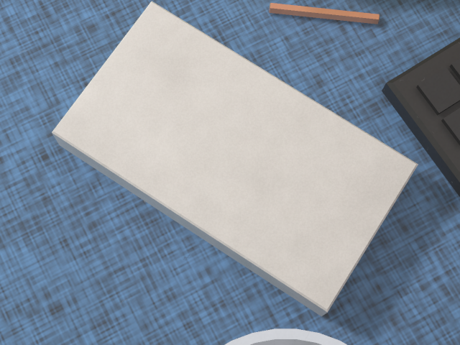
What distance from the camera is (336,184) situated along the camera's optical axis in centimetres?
33.7

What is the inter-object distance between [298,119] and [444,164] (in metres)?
0.069

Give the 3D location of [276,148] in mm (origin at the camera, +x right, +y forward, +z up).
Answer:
(20, 341, 10)

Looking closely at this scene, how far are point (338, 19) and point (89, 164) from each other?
0.137 m

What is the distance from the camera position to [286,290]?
1.099ft

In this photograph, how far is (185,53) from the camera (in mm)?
352

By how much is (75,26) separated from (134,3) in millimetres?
30

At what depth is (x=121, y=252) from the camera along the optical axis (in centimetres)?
34.7

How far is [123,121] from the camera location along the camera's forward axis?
1.123 ft

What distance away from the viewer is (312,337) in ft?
0.765

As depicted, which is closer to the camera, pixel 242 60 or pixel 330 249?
pixel 330 249

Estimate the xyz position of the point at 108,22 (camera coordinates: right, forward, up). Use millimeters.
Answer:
(-58, 377, 72)

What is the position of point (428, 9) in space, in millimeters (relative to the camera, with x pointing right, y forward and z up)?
(97, 382, 79)

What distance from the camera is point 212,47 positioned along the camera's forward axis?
353 mm

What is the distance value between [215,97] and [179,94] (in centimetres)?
1.6

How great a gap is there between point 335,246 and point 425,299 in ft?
0.165

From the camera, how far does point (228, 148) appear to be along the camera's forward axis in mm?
340

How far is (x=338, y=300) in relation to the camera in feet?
1.127
